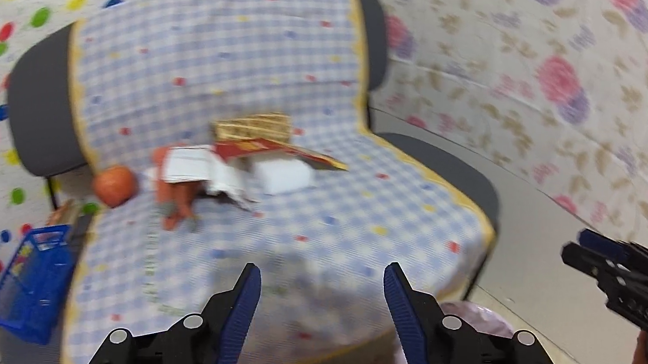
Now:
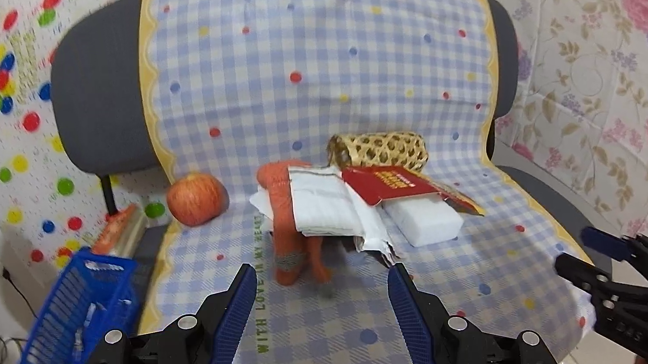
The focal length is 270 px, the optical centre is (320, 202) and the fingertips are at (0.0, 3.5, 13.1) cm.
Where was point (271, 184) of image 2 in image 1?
[158, 159]
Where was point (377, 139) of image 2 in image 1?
[243, 119]
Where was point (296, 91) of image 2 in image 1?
[181, 92]
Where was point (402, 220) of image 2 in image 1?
[258, 176]
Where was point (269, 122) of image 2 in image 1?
[164, 118]
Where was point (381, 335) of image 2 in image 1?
[229, 254]
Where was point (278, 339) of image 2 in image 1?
[161, 265]
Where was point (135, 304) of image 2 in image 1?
[70, 265]
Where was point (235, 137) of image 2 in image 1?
[141, 133]
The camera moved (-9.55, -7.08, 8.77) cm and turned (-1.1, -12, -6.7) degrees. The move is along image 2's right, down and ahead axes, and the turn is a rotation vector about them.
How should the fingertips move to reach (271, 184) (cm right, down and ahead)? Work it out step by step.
In image 1: (158, 159)
Lens distortion: too large to triangulate
Estimated depth ≈ 27.9 cm
Right of the camera = (x − centre x) × depth ÷ focal length = (271 − 320) × 27.9 ÷ 270 = -5.1 cm
Down from the camera = (y − centre y) × depth ÷ focal length = (184 − 202) × 27.9 ÷ 270 = -1.9 cm
From the fingertips = (right, down, depth) − fingertips = (-5.1, -1.9, 27.9) − (0.0, 3.5, 13.1) = (-5.1, -5.4, 14.8) cm
Between the fingers? no
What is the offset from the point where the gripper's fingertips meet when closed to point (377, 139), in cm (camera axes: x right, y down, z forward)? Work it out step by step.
In image 1: (243, 119)
Lens distortion: too large to triangulate
Estimated depth ≈ 34.8 cm
Right of the camera ≈ 7.6 cm
Down from the camera ≈ -8.5 cm
From the fingertips = (right, down, depth) − fingertips = (7.6, -8.5, 34.8) − (0.0, 3.5, 13.1) = (7.6, -12.0, 21.7) cm
Between the fingers? no
